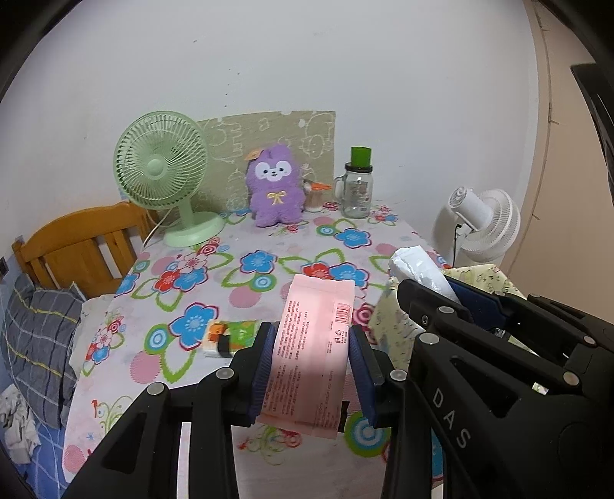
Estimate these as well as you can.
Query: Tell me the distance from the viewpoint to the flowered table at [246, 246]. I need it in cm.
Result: Roughly 50.0 centimeters
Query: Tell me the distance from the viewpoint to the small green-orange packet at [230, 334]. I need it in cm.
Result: Roughly 27.9 centimeters
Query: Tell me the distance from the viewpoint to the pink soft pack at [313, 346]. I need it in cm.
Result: Roughly 11.4 centimeters
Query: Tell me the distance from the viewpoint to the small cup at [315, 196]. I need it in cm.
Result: Roughly 61.1 centimeters
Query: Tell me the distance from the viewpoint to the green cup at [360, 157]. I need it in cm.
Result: Roughly 51.8 centimeters
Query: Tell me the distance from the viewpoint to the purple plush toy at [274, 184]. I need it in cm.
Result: Roughly 54.0 centimeters
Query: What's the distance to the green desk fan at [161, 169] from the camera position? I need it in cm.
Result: Roughly 35.7 centimeters
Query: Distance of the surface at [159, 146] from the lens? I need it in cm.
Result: Roughly 33.4 centimeters
